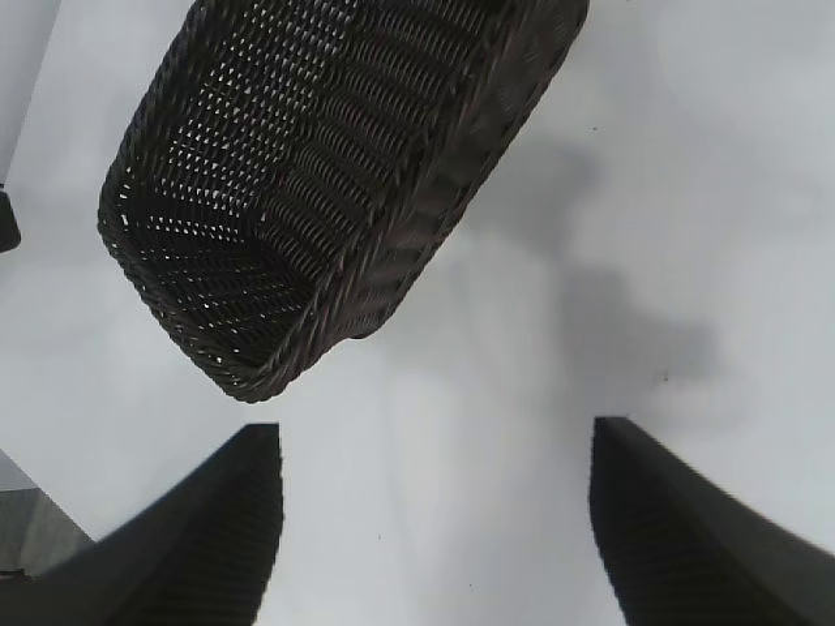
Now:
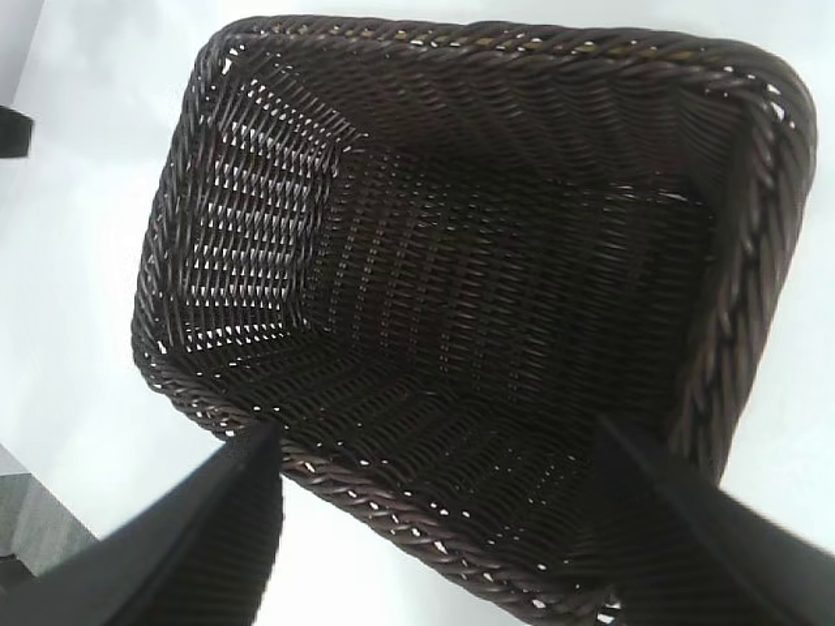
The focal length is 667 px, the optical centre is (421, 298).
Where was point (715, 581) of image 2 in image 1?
on the gripper
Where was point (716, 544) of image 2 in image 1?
on the gripper
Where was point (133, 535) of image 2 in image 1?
on the gripper
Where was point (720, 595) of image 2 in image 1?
on the gripper
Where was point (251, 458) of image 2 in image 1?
on the gripper
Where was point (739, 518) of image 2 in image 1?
on the gripper
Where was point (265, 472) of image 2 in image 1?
on the gripper
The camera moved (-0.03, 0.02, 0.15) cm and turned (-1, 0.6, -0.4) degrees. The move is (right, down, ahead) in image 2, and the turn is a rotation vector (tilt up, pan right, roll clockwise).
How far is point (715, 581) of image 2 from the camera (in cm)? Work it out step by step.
Match in image 1: it moves with the camera, so can't triangulate
Estimated depth ~ 7.5 cm
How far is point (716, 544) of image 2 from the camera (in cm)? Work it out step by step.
Match in image 1: it moves with the camera, so can't triangulate
Estimated depth ~ 7.8 cm
